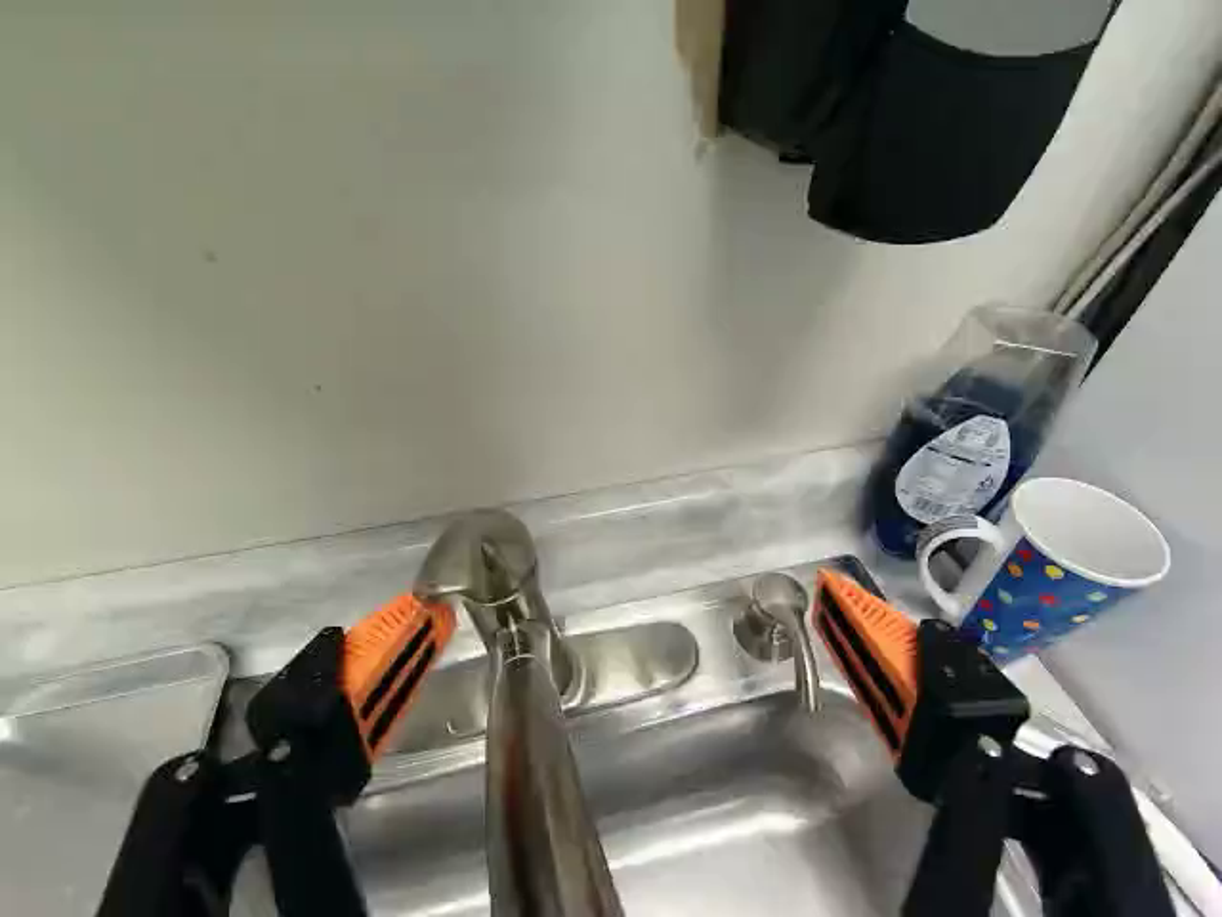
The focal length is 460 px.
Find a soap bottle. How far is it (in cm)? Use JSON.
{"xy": [969, 434], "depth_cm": 31.3}
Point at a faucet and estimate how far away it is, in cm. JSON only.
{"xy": [548, 870], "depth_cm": 12.9}
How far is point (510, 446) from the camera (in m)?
0.332
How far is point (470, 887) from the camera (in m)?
0.420
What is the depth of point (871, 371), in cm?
36.0
